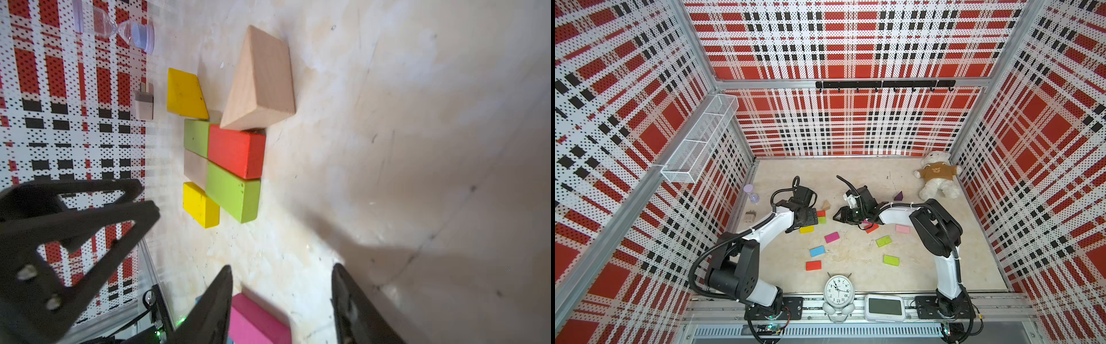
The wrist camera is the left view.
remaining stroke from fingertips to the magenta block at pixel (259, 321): 1.4 cm
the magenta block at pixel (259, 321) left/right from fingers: left: 1.3 cm
